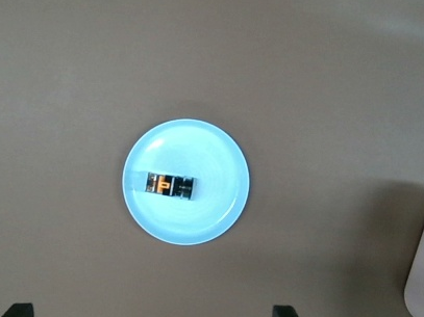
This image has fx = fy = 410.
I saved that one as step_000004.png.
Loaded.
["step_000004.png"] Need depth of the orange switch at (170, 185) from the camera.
0.570 m
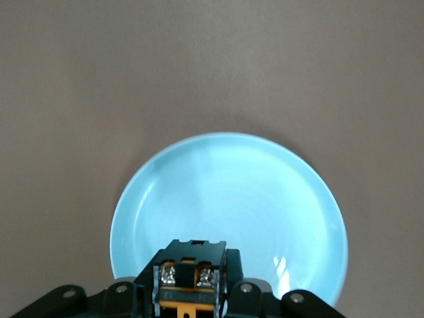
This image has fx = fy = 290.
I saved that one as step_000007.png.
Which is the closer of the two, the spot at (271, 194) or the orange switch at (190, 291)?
The orange switch at (190, 291)
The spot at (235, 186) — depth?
0.238 m
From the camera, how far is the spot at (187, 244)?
0.150 m
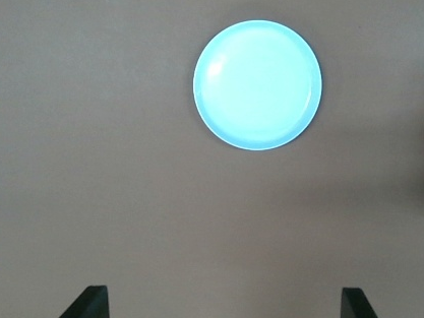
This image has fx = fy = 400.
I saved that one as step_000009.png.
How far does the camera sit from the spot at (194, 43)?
0.584 m
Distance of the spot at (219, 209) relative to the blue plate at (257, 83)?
0.204 m
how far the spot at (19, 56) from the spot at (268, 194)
0.427 m
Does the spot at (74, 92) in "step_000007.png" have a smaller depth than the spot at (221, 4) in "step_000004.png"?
Yes
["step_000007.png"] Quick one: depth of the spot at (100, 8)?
0.237 m
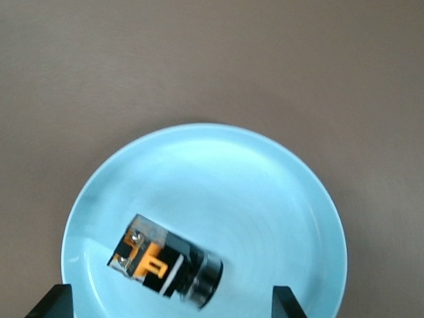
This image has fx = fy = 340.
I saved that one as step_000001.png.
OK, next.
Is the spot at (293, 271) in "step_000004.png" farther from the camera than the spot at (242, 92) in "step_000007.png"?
Yes
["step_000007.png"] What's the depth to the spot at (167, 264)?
0.131 m
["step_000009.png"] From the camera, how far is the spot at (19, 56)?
0.614 m
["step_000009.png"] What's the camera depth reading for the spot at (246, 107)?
0.587 m
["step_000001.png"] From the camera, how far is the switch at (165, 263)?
0.199 m
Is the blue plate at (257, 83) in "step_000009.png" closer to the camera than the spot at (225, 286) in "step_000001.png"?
No
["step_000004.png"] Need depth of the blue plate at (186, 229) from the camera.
0.605 m
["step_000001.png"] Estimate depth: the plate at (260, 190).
0.229 m
